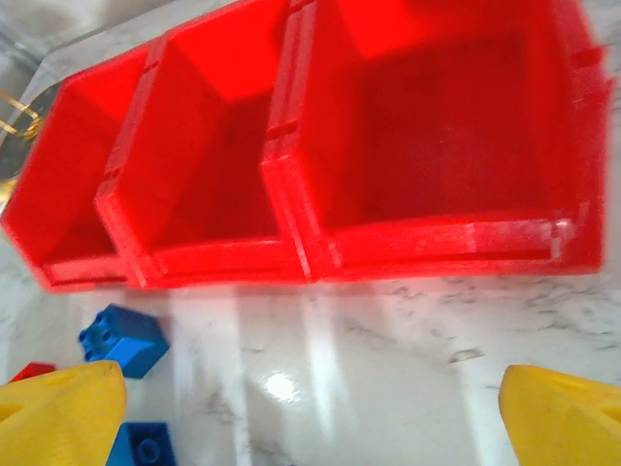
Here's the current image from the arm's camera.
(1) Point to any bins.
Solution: [427, 248]
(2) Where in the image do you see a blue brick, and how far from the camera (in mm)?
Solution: [121, 338], 230 mm
